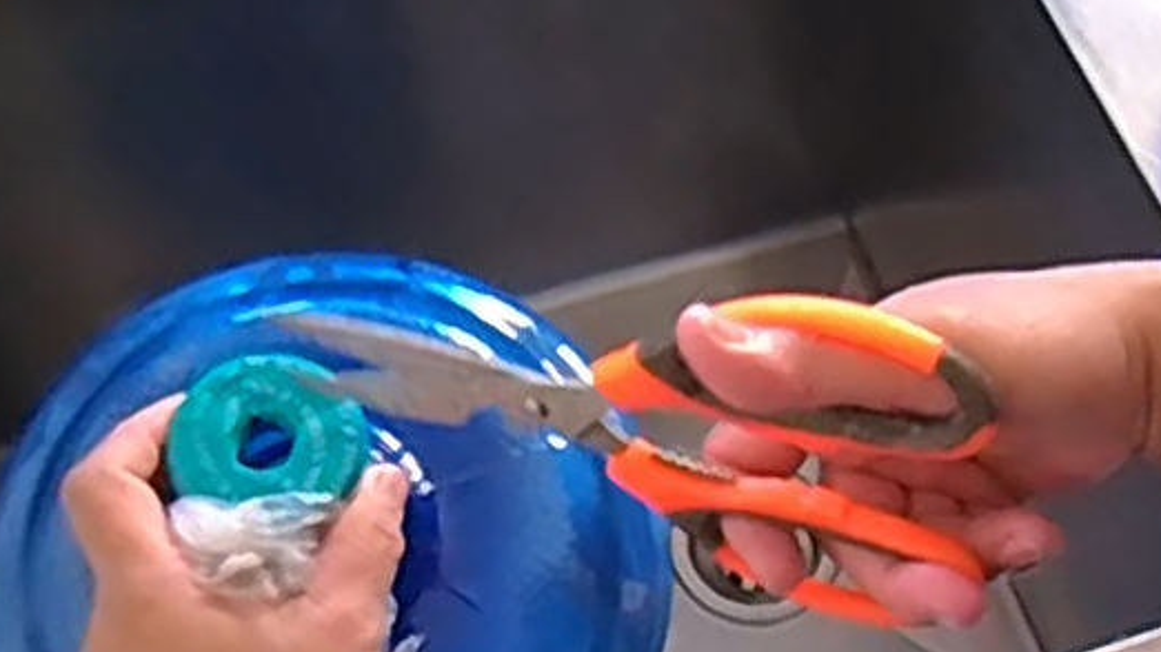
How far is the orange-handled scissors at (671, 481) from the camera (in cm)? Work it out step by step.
Opposite edges: (277, 326), (869, 596)
Real size across the line of sight ≈ 17.0 cm
Size in the image = √((869 − 277)² + (596 − 326)²) = 651 px
Focal length ≈ 1460 px
Distance from the camera = focal length × real size ÷ size in the image = 1460 × 17.0 ÷ 651 = 38.1 cm
